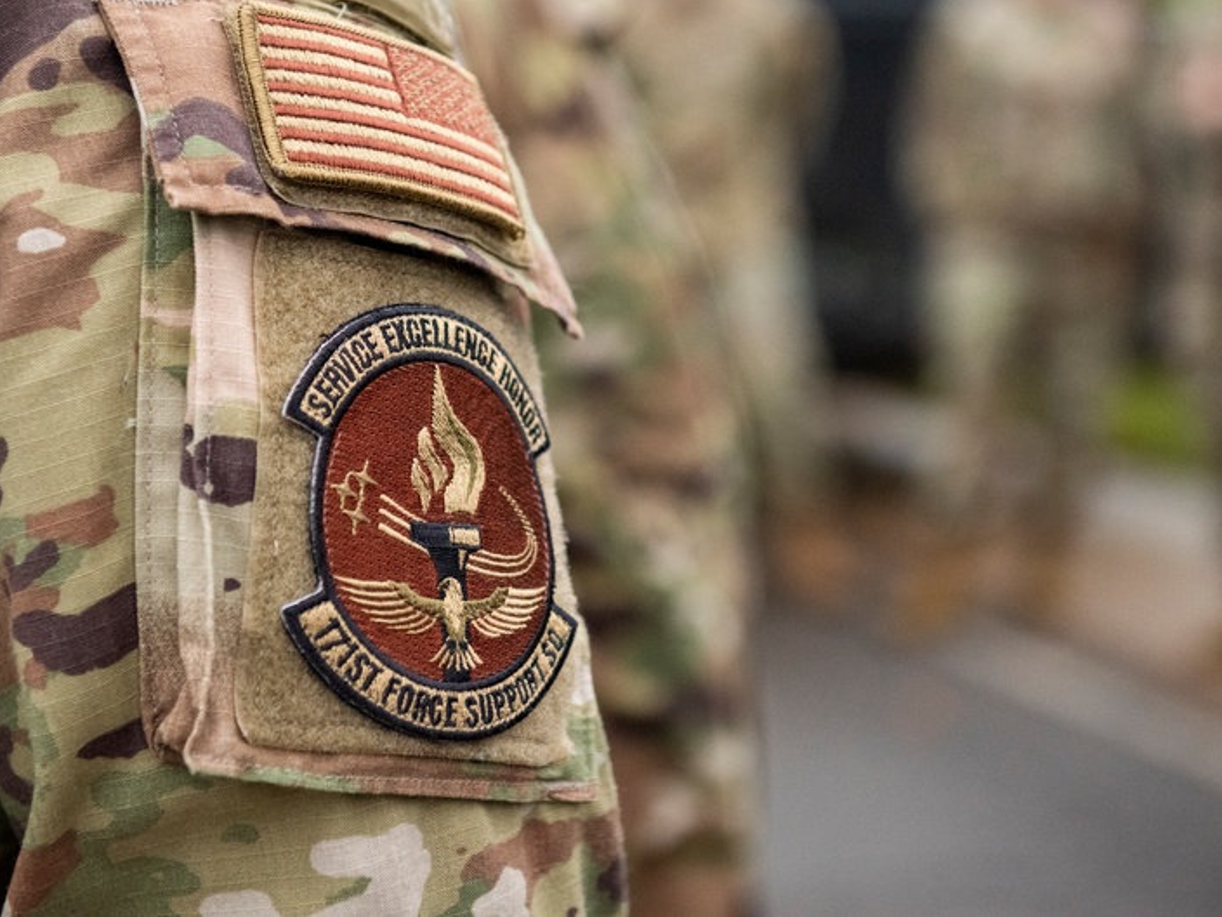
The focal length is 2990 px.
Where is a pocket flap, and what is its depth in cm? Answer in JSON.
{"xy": [325, 127], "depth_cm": 77.6}
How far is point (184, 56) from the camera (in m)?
0.772
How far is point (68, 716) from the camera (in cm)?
74.3
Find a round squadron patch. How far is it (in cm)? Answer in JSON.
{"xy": [427, 528], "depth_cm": 76.1}
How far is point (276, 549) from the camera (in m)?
0.744
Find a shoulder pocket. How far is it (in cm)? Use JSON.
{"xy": [341, 414], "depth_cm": 75.4}
